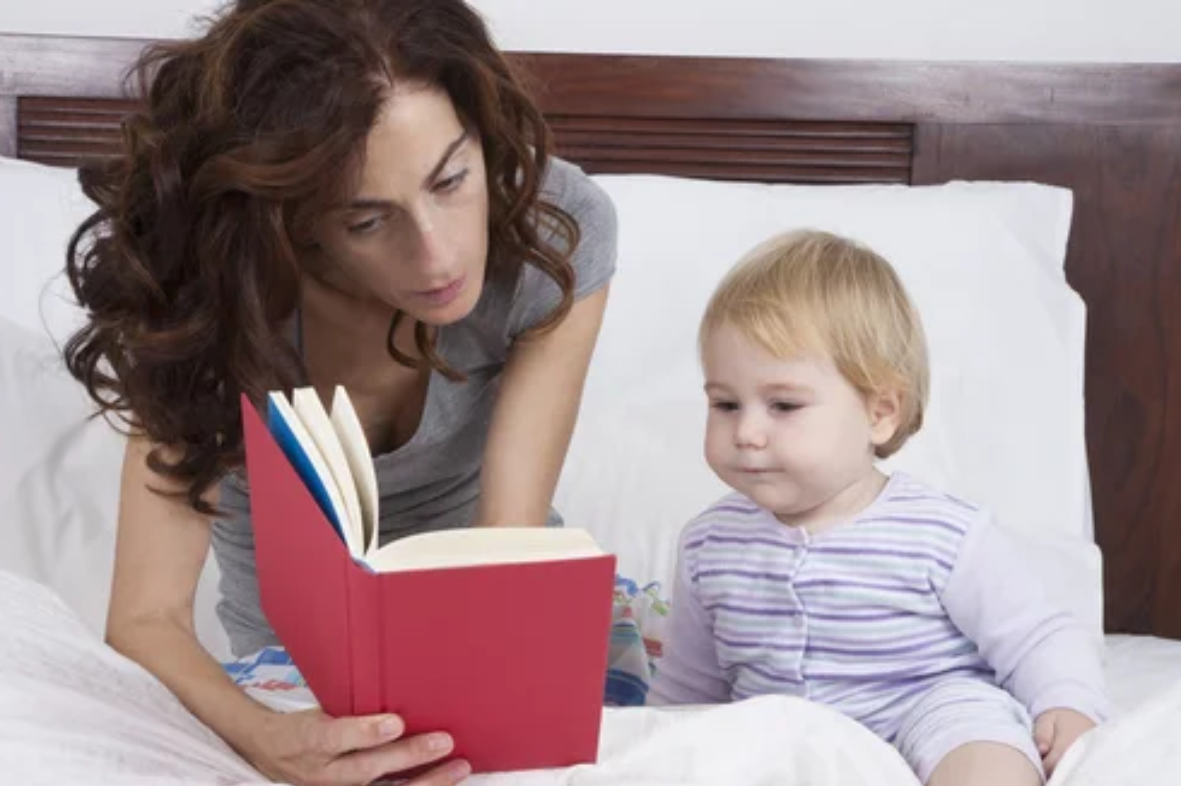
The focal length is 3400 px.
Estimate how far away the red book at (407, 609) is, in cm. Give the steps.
Edges: (244, 398), (593, 762)
True size ~ 26.8 cm
Size in pixels = sqrt((593 - 244)**2 + (762 - 398)**2) = 504 px
Depth = focal length * true size / size in pixels = 3400 * 26.8 / 504 = 180.8 cm
